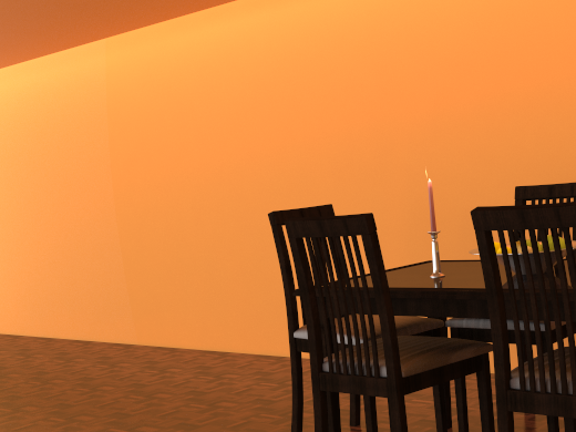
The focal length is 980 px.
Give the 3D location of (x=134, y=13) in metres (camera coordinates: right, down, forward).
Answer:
(-0.70, -0.92, 4.48)

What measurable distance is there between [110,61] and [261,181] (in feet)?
4.57

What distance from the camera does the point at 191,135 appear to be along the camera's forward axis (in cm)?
534

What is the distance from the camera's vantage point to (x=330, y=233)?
2499 mm

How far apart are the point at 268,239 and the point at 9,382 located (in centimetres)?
152

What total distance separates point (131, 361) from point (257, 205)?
1.12m

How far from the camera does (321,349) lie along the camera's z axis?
266 cm

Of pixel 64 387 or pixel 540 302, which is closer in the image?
pixel 540 302

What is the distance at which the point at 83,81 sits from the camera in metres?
5.96

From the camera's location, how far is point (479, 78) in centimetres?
409

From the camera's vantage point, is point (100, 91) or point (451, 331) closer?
point (451, 331)

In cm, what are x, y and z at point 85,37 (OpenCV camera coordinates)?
(-102, -90, 499)

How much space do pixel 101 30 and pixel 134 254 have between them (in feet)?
4.85

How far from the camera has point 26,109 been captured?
21.1 feet

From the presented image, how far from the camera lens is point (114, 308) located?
19.6ft

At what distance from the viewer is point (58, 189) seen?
20.6 feet

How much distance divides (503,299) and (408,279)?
0.66 m

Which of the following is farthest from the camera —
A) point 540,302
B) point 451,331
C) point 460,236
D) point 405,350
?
point 460,236

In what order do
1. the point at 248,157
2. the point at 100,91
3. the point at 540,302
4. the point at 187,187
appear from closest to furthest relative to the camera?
the point at 540,302 → the point at 248,157 → the point at 187,187 → the point at 100,91

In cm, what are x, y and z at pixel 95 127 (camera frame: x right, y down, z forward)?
(-116, -53, 593)

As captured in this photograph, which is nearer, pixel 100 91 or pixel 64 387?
pixel 64 387

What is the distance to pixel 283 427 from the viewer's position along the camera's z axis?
11.8 feet

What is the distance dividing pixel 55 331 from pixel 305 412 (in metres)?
3.12
